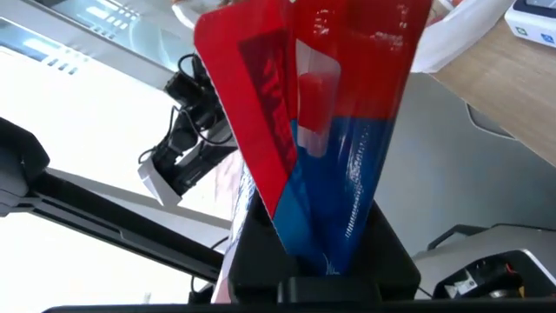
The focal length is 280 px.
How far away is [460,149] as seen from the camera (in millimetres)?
1212

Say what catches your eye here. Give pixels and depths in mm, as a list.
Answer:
- packet (334, 122): 59 mm

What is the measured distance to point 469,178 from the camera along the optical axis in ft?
3.710

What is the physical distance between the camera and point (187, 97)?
0.525 metres

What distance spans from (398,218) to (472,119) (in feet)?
1.788

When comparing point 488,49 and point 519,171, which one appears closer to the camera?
point 488,49

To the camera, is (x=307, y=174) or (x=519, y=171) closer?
(x=307, y=174)

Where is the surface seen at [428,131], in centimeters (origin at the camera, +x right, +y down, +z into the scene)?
(75.3, -12.3, 140.0)

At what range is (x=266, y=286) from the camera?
68 mm

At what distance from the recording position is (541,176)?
92.7cm

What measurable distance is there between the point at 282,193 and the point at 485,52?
0.609 meters

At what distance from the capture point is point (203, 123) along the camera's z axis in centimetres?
55.9

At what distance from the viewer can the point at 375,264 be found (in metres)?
0.072

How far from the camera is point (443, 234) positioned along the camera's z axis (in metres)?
1.127

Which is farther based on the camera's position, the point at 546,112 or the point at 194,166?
the point at 194,166

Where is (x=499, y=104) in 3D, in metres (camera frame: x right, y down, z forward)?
(0.355, -0.083, 0.449)

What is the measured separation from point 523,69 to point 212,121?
1.739 ft

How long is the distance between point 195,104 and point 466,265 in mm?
985
